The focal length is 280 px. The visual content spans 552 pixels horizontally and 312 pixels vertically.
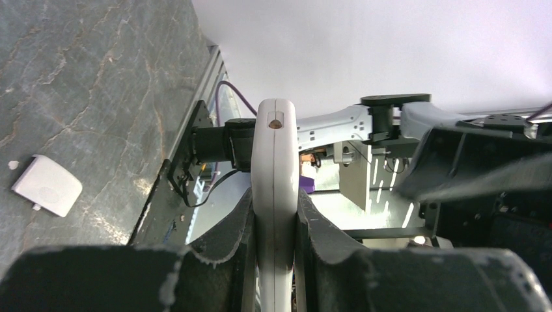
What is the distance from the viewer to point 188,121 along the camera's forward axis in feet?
1.63

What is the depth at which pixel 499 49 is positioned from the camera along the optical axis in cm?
66.2

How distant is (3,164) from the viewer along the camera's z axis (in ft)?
0.65

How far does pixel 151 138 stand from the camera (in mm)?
382

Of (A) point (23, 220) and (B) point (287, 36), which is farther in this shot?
(B) point (287, 36)

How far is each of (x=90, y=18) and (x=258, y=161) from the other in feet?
1.00

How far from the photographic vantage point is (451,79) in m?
0.73

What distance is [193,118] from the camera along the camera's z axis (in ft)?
1.66

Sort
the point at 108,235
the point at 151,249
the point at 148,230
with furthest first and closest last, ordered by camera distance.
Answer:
1. the point at 148,230
2. the point at 108,235
3. the point at 151,249

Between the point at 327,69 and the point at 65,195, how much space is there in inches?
24.48

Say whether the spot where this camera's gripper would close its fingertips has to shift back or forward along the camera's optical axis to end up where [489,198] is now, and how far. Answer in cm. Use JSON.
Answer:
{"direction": "forward", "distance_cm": 5.6}

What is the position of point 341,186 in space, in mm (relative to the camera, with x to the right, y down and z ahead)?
(264, 130, 1214)

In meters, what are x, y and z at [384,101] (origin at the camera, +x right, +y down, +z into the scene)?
(0.197, -0.103, 0.529)

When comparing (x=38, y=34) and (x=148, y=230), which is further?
(x=148, y=230)

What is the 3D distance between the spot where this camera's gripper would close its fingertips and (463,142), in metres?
0.13

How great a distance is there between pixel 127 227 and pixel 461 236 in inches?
13.24

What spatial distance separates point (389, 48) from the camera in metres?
0.67

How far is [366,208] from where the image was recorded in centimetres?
111.3

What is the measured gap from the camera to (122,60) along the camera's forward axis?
0.33 meters

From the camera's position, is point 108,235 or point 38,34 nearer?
point 38,34

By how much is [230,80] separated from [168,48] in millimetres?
316

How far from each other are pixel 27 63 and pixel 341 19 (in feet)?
1.89

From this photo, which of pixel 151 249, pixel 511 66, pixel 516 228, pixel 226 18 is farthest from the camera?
pixel 511 66

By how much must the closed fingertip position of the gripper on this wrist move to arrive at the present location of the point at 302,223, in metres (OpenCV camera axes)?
(0.010, 0.003, -0.055)

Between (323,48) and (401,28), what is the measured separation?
0.591 feet

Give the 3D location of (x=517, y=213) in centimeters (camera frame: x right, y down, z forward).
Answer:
(16.7, 4.1, 19.6)

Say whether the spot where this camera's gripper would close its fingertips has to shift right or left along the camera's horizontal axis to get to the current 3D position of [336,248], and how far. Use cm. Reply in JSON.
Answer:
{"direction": "right", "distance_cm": 1.7}
